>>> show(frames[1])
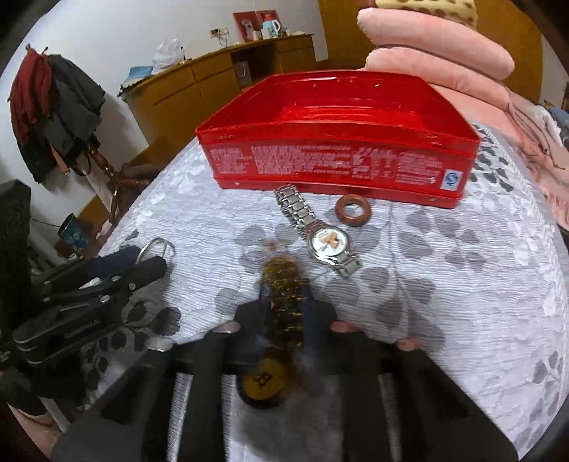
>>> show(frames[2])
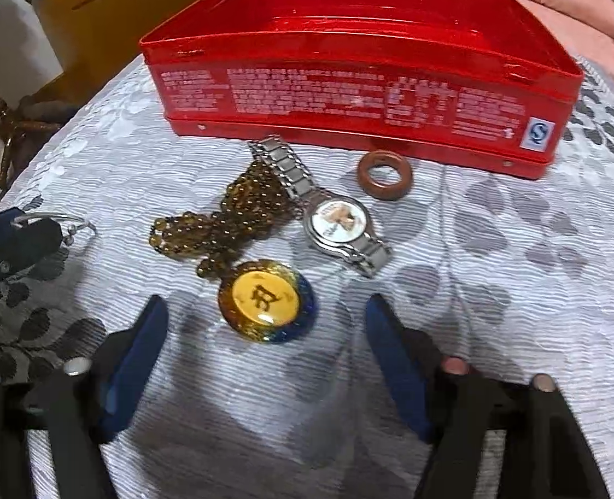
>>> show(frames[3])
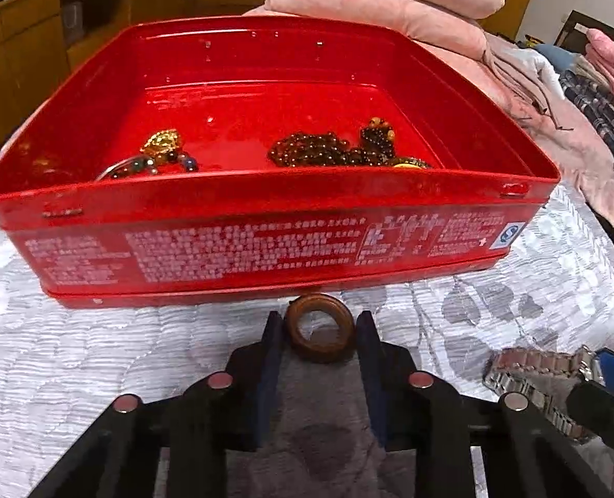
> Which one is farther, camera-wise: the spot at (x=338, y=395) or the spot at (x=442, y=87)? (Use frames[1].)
Looks like the spot at (x=442, y=87).
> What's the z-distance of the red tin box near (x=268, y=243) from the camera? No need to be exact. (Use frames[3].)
It's 104 mm away.
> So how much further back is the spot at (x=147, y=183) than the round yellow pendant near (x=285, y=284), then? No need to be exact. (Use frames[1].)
1062 mm.
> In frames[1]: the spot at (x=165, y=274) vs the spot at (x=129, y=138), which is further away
The spot at (x=129, y=138), it's more distant.
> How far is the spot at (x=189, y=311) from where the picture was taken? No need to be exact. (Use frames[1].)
About 138 mm from the camera.
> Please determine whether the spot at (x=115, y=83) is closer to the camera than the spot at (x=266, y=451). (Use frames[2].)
Nope
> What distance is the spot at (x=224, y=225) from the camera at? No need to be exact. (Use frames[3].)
About 94 mm.
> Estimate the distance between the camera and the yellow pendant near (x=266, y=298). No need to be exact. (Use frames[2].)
About 126 mm.
